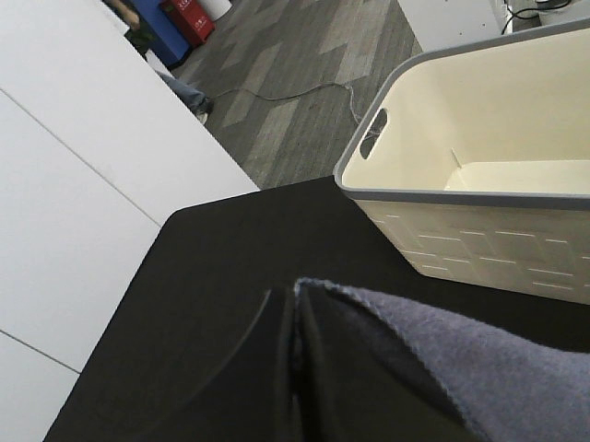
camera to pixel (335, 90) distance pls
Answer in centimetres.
274.6
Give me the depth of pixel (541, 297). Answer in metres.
0.540
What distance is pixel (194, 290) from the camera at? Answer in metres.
0.933
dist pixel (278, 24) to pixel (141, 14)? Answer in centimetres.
165.5
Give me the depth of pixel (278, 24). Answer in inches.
163.0
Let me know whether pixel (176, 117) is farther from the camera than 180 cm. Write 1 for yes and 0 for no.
0
